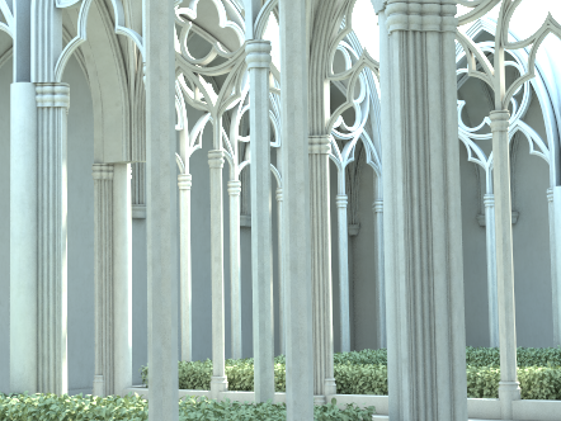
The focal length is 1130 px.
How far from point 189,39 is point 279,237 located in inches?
197

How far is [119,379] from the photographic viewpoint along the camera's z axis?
17.3 m

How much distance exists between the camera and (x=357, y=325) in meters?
29.9

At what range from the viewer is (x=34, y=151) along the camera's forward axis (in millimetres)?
11561

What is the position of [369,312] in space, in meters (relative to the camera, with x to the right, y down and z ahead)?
(2.37, 2.71, 29.72)

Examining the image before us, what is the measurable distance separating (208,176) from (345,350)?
5788 mm

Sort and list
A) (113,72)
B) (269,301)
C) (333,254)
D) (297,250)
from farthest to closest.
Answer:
(333,254) → (113,72) → (269,301) → (297,250)

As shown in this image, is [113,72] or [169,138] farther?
[113,72]

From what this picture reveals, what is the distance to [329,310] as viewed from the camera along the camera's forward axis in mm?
15029

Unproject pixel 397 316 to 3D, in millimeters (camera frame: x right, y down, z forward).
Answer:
(906, 817, 8648)

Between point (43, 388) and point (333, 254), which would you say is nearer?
point (43, 388)

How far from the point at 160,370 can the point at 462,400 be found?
9.86ft

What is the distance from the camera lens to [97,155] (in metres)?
17.7

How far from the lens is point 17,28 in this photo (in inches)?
466

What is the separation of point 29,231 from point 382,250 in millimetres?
13132

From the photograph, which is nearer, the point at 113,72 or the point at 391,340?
the point at 391,340

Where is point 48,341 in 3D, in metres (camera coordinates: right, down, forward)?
(-2.33, 1.32, 11.41)

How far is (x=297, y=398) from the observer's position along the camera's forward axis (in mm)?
7376

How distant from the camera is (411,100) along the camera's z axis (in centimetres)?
870

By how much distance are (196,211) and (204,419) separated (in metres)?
18.1

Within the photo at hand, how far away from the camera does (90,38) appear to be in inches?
689

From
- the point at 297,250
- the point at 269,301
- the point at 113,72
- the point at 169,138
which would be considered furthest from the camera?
the point at 113,72

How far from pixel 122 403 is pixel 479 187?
19197 millimetres
